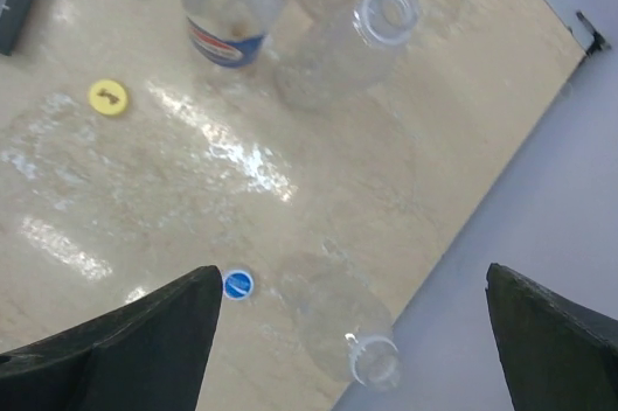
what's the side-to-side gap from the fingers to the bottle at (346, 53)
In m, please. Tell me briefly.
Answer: For the bottle at (346, 53): 0.006 meters to the left.
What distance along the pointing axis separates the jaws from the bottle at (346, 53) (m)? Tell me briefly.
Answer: 0.187 meters forward.
